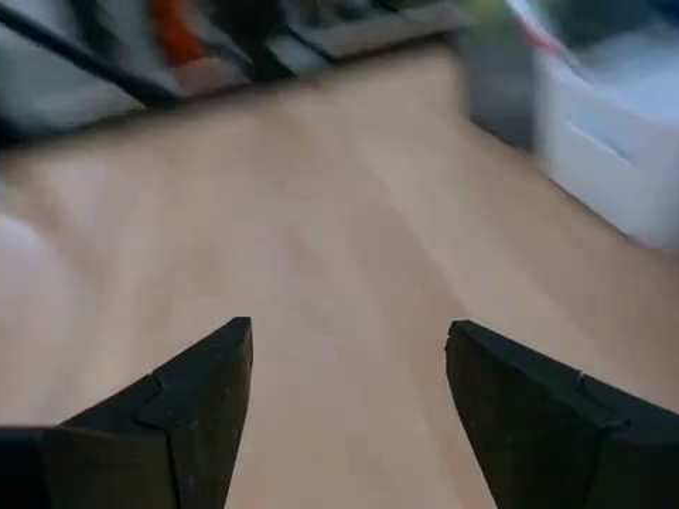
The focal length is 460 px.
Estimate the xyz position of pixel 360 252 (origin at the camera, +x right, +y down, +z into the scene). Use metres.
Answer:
(0.014, -0.001, 0.327)

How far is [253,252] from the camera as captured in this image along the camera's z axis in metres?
0.345

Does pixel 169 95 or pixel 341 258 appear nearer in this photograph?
pixel 341 258

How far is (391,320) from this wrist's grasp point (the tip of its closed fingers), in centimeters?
16.7

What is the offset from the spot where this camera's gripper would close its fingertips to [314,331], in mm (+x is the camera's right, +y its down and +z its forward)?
(-17, 27, 164)

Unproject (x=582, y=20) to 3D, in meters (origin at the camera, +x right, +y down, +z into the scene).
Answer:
(0.240, -0.233, 0.477)

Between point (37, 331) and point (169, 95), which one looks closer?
point (37, 331)

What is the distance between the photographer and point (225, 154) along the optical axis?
486 mm

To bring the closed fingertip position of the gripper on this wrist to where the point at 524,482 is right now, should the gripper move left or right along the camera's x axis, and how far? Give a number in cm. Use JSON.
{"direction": "right", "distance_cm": 2.9}

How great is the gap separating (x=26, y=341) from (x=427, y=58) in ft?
1.846

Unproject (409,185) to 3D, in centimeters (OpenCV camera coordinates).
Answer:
(5.7, -5.6, 38.5)

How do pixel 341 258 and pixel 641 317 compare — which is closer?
pixel 641 317

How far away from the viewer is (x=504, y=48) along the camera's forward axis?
1.254 ft

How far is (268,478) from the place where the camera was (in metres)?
0.207

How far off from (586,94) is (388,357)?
203 mm

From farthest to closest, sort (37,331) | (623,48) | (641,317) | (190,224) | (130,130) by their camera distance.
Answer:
1. (130,130)
2. (623,48)
3. (190,224)
4. (37,331)
5. (641,317)

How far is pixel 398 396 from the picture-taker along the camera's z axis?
9.19 inches

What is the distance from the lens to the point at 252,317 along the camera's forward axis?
0.290 metres

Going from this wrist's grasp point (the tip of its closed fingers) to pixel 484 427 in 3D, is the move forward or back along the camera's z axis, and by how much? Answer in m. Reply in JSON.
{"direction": "back", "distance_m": 0.020}

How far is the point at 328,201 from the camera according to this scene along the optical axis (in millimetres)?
385

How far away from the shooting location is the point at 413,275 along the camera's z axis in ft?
0.988

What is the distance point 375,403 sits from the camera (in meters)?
0.231

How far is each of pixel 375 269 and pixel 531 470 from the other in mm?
236

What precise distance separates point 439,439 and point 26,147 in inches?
25.03

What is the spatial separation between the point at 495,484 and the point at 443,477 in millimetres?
127

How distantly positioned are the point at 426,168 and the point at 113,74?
422 millimetres

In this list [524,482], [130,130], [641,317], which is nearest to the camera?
[524,482]
